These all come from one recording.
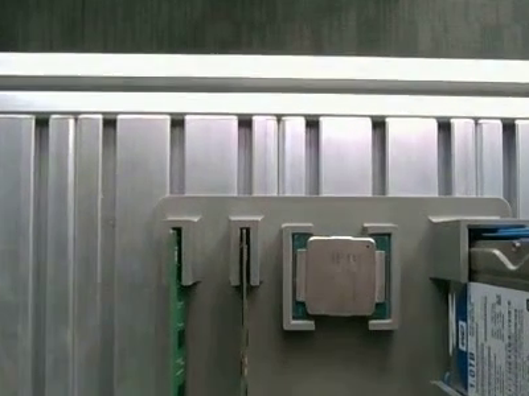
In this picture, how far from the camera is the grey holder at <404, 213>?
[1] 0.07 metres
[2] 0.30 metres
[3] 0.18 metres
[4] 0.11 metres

2

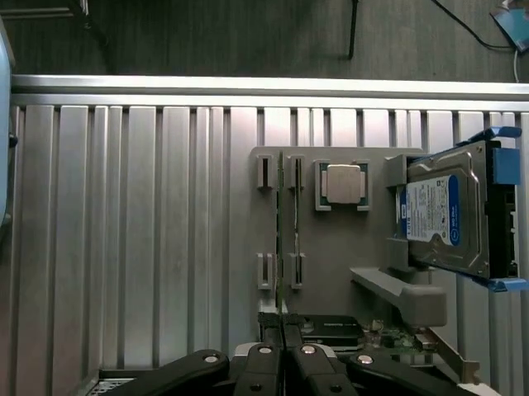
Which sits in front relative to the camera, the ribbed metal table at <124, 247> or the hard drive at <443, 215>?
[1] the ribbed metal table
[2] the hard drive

2

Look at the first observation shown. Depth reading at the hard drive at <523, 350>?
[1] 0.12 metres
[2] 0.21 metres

2

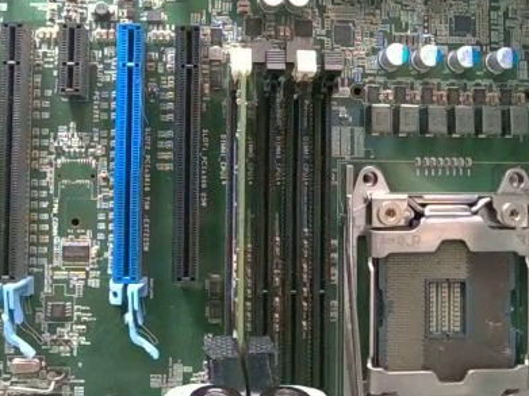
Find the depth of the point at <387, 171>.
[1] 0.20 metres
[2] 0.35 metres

1

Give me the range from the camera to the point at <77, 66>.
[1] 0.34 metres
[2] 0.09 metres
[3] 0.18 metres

3

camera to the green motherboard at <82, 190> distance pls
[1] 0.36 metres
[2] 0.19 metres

2

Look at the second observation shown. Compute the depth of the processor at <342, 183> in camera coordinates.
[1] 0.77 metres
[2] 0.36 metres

2

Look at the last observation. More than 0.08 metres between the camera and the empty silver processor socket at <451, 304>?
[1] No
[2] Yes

2

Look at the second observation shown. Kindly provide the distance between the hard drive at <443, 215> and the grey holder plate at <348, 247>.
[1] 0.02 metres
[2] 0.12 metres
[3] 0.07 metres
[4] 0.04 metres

2

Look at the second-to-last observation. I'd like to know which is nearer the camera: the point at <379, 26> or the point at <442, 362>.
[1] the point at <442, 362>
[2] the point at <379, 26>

1

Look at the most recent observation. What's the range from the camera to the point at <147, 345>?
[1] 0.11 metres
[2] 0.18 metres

2

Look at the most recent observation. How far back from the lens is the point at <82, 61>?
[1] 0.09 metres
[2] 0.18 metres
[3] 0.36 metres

2

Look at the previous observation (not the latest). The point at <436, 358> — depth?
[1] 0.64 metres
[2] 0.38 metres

2

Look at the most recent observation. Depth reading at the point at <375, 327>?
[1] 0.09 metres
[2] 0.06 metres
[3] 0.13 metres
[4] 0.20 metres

4

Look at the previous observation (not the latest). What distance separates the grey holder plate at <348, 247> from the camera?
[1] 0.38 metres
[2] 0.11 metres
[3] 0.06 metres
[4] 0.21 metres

1

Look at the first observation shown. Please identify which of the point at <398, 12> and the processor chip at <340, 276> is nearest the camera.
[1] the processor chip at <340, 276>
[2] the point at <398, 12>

1

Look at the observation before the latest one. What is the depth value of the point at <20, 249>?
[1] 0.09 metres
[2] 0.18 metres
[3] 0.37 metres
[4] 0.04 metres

3

